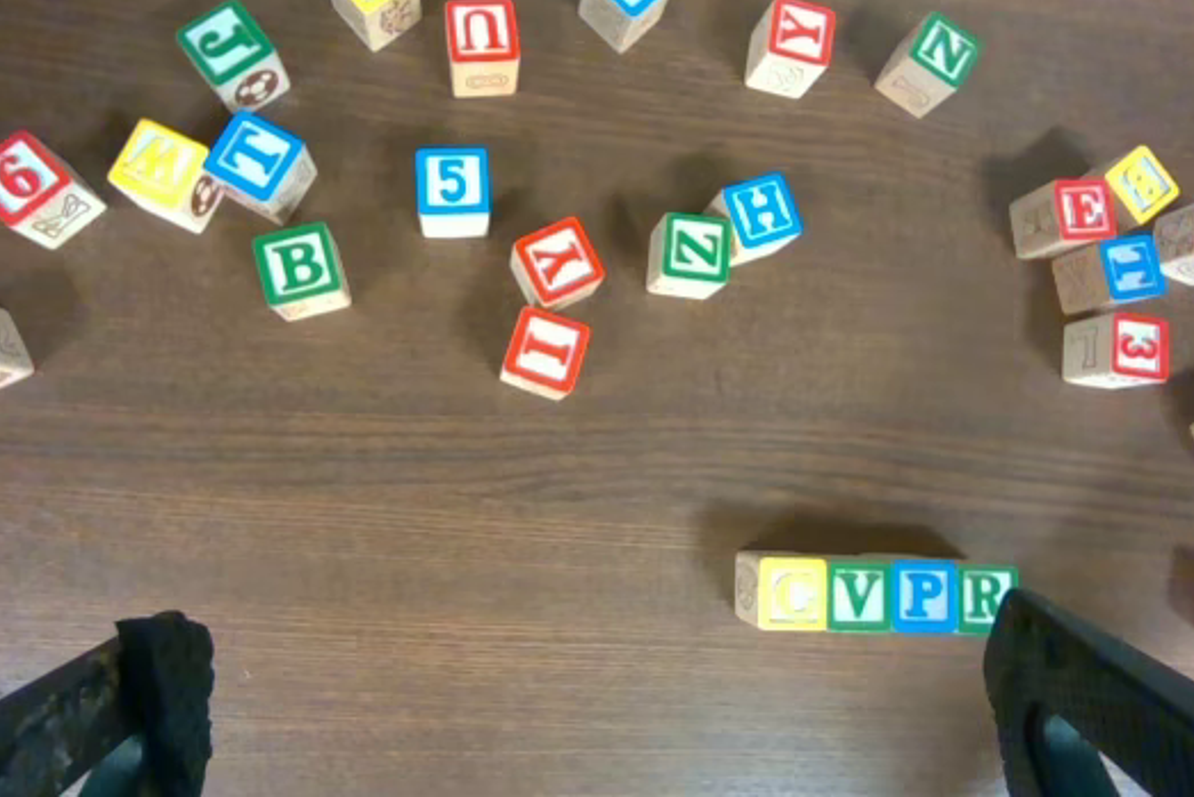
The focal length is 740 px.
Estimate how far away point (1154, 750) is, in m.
0.066
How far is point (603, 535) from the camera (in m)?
0.337
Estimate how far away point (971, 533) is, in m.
0.361
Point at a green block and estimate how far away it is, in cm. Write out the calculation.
Location: (861, 581)
Opposite edges: (861, 560), (861, 631)
Apparent span = 631 - 560 = 71 px
Physical span ~ 3.0 cm
Distance from the camera = focal length * physical span / apparent span = 740 * 3.0 / 71 = 31.3 cm
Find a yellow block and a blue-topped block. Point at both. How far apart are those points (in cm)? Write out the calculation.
Yellow block: at (160, 158), depth ~ 30.0 cm
Blue-topped block: at (928, 578), depth ~ 32.3 cm
Gap in the image plane ~ 36.9 cm
Depth gap = 32.3 - 30.0 = 2.3 cm
Straight-line distance = sqrt(gap in the image plane**2 + depth gap**2) = sqrt(36.9**2 + 2.3**2) = 37.0 cm
